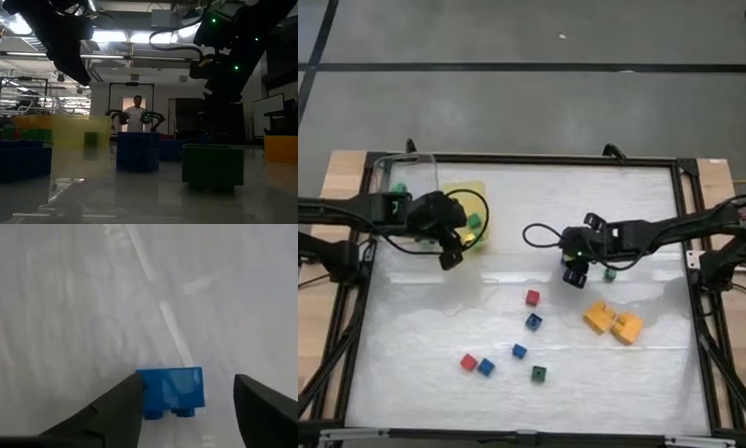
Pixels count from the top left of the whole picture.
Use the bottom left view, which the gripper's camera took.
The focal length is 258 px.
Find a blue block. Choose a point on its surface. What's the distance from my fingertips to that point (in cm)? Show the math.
Where the fingertips would meet: at (187, 388), depth ≈ 10.9 cm
Blue block: at (171, 392), depth ≈ 12.0 cm
Ahead = object depth - fingertip depth = 12.0 - 10.9 = 1.1 cm
Right of the fingertips ≈ -0.6 cm
Down from the fingertips ≈ 0.4 cm
Total distance = sqrt(ahead^2 + right^2 + down^2) = sqrt(1.1^2 + (-0.6)^2 + 0.4^2) = 1.3 cm
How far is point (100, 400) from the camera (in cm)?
8.0
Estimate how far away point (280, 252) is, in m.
0.186
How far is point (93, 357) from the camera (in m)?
0.155
